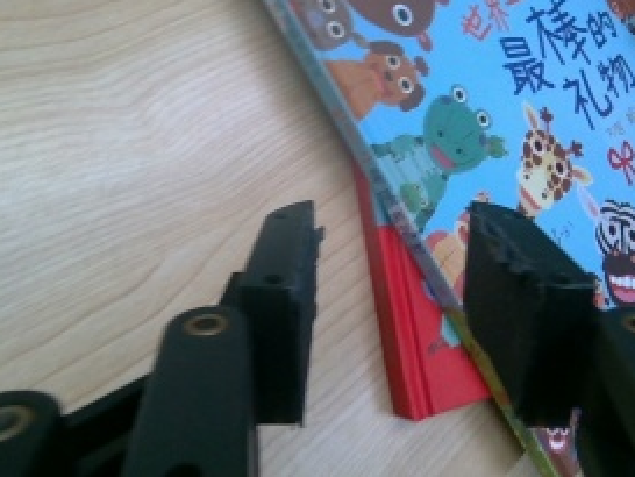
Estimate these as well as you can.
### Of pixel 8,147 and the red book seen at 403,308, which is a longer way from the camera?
the red book seen at 403,308

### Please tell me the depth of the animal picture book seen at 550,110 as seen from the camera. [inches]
~8.8 inches

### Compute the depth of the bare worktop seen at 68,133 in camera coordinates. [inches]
~6.0 inches

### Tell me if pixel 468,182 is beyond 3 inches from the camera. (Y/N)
Y

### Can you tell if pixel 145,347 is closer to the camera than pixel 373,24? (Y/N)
Y

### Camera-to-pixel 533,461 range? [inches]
~7.5 inches

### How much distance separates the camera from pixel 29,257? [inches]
~5.6 inches

